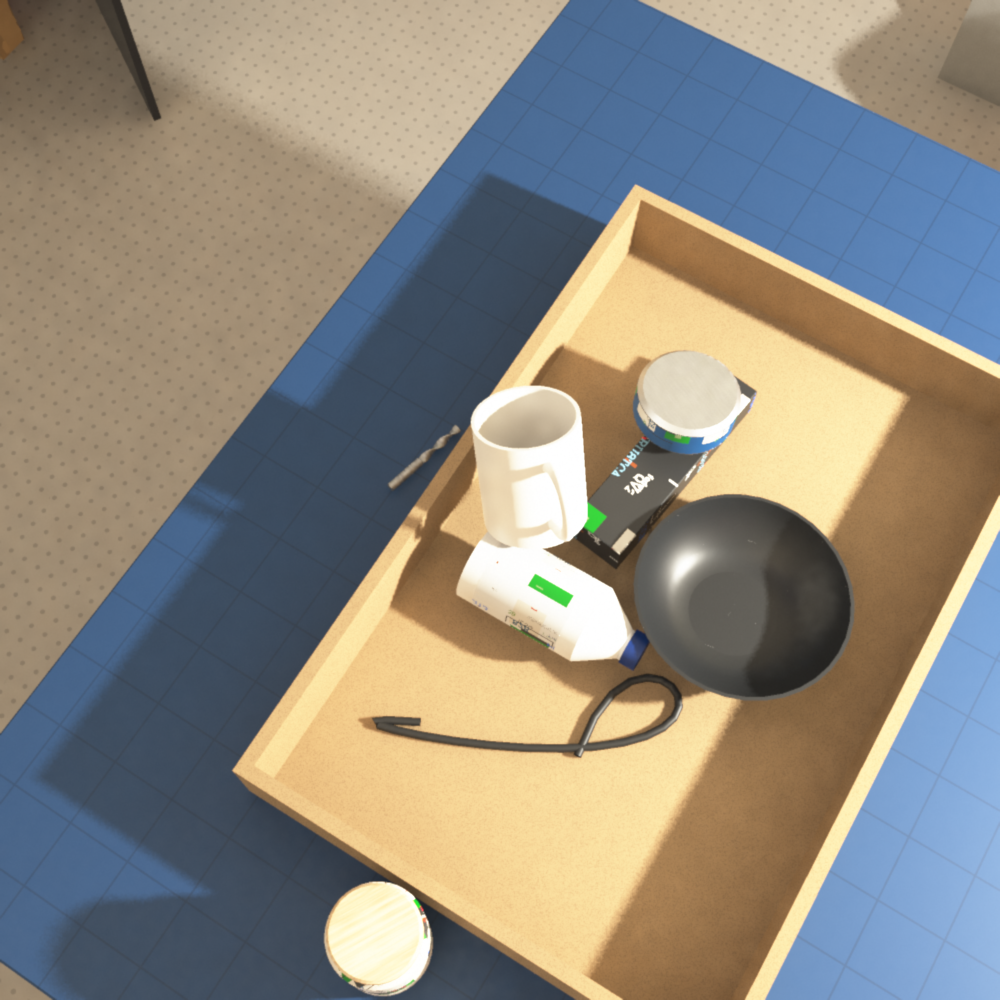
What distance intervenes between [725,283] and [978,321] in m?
0.23

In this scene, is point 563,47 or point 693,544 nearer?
point 693,544

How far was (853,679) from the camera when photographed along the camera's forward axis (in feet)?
3.55

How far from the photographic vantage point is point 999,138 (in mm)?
2411

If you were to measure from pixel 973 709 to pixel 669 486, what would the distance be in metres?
0.30

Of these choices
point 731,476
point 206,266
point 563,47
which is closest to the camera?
point 731,476

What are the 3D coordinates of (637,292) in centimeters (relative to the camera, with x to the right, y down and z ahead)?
(12.4, -18.7, 122.1)

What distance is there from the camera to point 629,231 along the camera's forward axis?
1.20 meters

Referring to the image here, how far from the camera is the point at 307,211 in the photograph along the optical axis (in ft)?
7.69

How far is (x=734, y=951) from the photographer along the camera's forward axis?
3.283 ft

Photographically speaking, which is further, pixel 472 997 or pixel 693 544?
pixel 693 544

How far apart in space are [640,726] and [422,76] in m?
1.70

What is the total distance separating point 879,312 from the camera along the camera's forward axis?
1.13m

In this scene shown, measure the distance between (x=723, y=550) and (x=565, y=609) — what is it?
161mm

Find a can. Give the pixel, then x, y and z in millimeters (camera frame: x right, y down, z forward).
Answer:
(686, 402), at (150, -79, 1090)

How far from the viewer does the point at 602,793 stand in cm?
104.6

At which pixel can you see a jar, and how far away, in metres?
(378, 939), 0.911 metres

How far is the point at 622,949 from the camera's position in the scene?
1.00m

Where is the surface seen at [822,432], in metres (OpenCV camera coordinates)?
(0.278, -0.058, 1.168)
